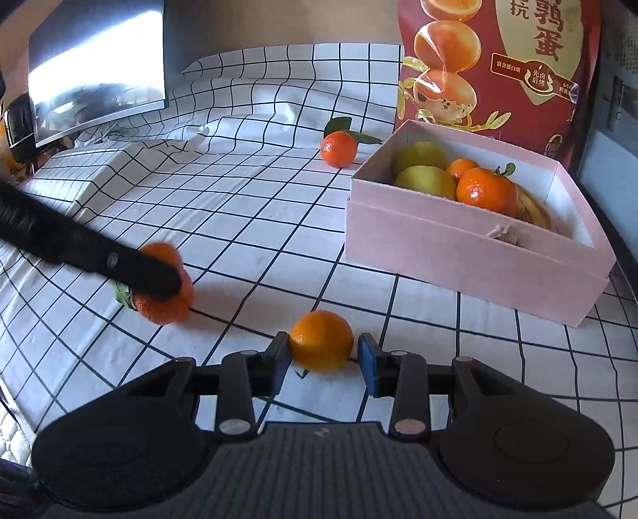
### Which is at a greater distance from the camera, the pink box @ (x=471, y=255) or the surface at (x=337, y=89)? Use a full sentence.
Comparing the surface at (x=337, y=89) and the pink box @ (x=471, y=255), the more distant object is the surface at (x=337, y=89).

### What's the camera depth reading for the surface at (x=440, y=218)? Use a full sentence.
In this image, the depth of the surface at (x=440, y=218) is roughly 174mm.

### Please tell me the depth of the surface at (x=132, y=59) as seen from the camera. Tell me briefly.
The camera depth at the surface at (x=132, y=59) is 348mm.

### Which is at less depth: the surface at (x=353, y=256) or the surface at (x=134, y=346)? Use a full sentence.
Of the two, the surface at (x=353, y=256) and the surface at (x=134, y=346), the one nearest the camera is the surface at (x=134, y=346).

